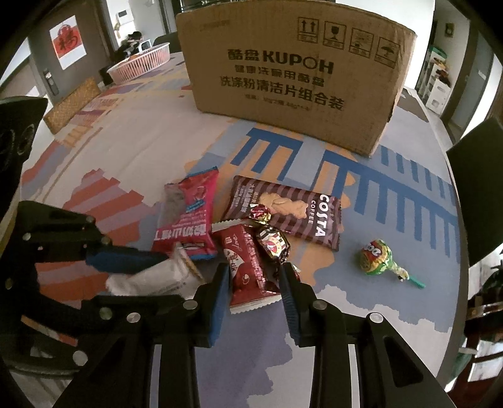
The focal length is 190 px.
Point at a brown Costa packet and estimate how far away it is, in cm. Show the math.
Location: (292, 207)
Edge pixels: (230, 195), (339, 225)
Apparent span = √((339 − 230)² + (225 − 195)²) = 113 px
Real span ≈ 8.8 cm
Distance from the camera = focal length × real span / apparent span = 190 × 8.8 / 113 = 14.8 cm
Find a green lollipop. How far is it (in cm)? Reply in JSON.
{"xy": [374, 255], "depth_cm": 10.7}
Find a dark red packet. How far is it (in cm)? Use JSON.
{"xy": [248, 266], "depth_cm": 11.3}
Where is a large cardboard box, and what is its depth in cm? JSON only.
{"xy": [288, 72], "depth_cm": 13.6}
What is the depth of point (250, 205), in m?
0.144
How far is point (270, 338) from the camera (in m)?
0.107
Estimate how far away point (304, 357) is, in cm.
9.9
